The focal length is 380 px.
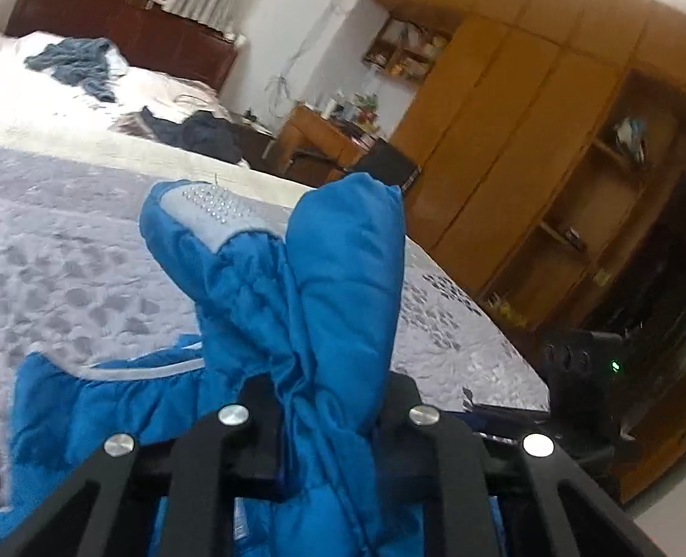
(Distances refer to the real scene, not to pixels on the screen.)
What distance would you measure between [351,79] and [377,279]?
3607mm

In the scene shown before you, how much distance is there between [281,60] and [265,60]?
15.6cm

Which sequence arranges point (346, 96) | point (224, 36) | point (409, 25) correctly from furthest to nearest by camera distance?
point (346, 96), point (409, 25), point (224, 36)

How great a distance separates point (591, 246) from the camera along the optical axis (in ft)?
5.409

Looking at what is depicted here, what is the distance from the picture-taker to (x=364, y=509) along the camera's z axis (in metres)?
0.083

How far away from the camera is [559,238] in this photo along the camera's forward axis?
162.2 centimetres

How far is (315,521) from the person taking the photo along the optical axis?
7.9 centimetres

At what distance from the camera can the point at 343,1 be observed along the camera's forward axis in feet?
8.578

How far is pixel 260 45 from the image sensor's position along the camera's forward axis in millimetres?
2570

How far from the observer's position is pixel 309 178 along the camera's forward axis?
243.0cm

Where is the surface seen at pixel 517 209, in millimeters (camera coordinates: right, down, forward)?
(876, -333, 1711)

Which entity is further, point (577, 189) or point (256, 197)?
point (577, 189)

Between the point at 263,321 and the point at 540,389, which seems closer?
the point at 263,321

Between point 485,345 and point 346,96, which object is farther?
point 346,96

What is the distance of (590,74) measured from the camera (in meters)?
1.375

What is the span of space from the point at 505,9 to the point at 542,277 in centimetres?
162.2

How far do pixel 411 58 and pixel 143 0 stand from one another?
7.211ft

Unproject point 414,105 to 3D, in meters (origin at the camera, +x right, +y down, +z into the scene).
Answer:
(0.465, -1.088, 2.177)

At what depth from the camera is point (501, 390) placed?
0.641m

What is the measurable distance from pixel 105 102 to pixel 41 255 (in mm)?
1748

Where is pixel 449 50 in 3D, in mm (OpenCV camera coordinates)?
(689, -1420, 1987)

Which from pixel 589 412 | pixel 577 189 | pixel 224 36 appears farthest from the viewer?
pixel 224 36

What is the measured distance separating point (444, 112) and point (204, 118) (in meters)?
1.595
